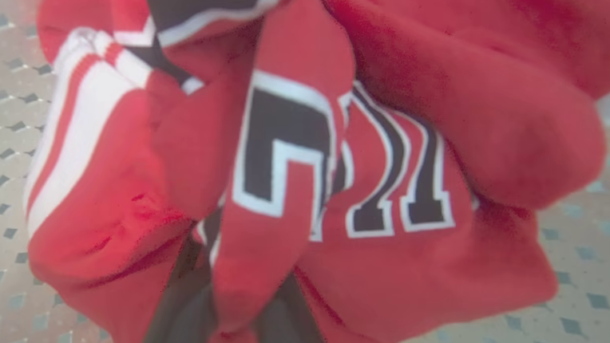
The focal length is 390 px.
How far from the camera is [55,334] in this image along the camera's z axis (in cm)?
15.0

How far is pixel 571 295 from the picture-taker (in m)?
0.161

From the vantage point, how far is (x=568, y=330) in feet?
0.512

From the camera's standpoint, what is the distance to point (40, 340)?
0.469 ft

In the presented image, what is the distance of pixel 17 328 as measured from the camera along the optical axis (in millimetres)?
136
